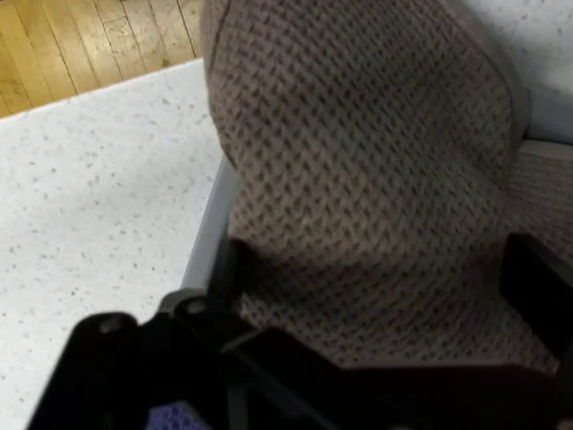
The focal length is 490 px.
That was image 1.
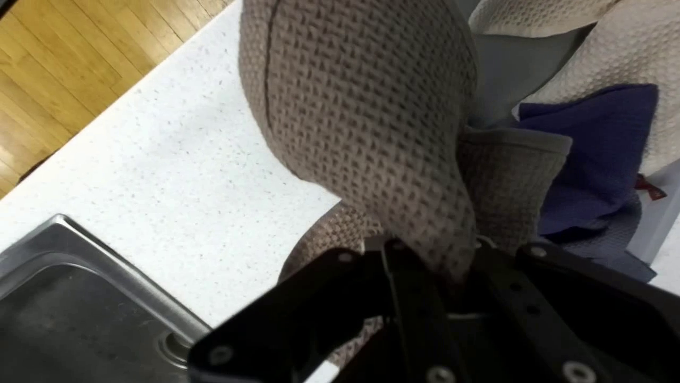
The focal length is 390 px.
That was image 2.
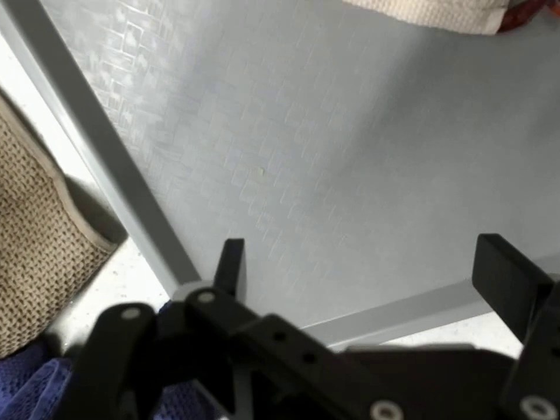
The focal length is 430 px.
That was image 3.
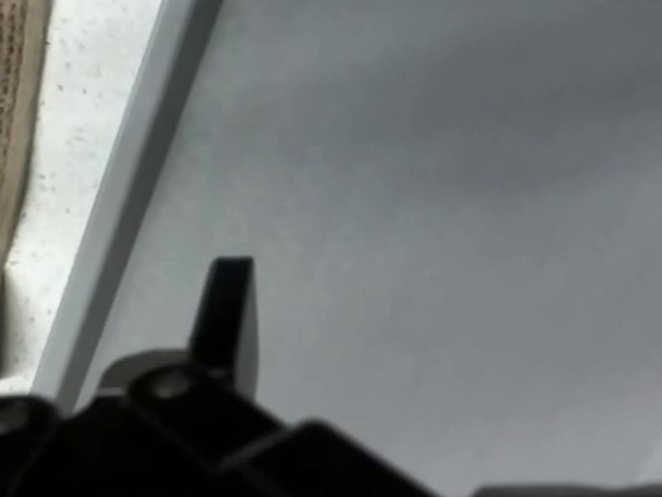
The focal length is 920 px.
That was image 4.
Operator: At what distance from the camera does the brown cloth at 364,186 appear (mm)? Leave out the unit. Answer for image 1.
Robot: 143
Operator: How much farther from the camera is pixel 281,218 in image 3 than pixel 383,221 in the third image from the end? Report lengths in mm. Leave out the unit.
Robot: 148
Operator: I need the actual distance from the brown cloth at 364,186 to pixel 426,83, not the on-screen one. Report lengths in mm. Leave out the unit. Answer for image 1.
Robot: 47
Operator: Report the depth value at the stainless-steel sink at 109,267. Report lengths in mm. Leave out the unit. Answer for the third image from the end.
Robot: 440
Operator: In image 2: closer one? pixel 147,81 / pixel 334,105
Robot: pixel 334,105
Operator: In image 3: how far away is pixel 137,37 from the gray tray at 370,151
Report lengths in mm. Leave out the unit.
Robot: 146
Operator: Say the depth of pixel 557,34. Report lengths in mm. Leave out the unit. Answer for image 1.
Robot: 188
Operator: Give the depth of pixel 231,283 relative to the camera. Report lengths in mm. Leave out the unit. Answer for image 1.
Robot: 130
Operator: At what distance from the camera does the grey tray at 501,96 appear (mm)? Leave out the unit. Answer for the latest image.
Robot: 361
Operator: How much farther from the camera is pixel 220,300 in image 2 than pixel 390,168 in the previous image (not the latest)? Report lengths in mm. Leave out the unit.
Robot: 203
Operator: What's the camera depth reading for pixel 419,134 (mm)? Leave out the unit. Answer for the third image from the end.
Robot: 123
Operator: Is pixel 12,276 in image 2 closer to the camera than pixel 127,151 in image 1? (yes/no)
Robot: No.
